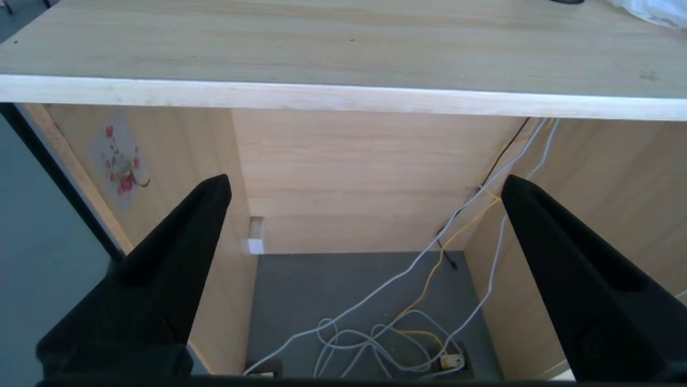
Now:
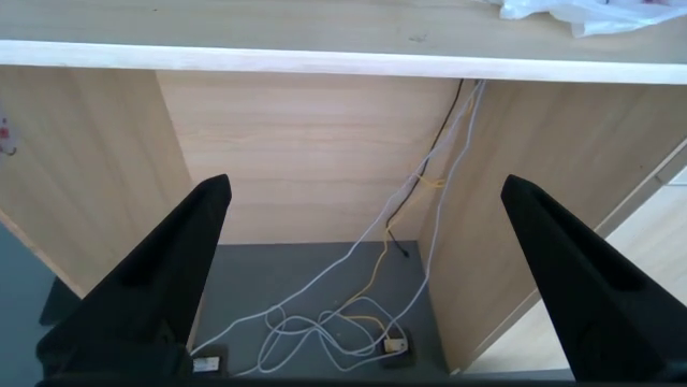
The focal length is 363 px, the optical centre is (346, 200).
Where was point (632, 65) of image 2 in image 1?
out of view
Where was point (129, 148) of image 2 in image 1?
[212, 165]
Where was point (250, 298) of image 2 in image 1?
[300, 311]
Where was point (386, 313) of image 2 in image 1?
[441, 328]
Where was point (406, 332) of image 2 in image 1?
[461, 348]
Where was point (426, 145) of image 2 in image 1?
[492, 157]
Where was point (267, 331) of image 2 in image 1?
[321, 346]
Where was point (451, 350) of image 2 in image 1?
[511, 367]
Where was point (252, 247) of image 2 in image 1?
[297, 258]
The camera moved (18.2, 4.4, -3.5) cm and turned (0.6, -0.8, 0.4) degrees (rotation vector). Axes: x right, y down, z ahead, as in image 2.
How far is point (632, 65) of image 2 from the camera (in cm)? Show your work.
In image 1: out of view, so can't triangulate
Depth ≈ 28.6 cm
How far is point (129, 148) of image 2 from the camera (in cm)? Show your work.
In image 1: (212, 165)
Lens distortion: small
Without the rotation = (212, 165) rotated by (-0.6, 0.8, -0.4) degrees = (218, 170)
Shift in x = 218 − 129 = 89 px
Pixels from centre = 218 − 346 = -128 px
Depth = (focal length × move right − pixels from centre × move ahead) ÷ shift = (363 × 18.2 − (-128) × (-3.5)) ÷ 89 = (6606.6 − 448) ÷ 89 = 6158.6 ÷ 89 = 69.2 cm
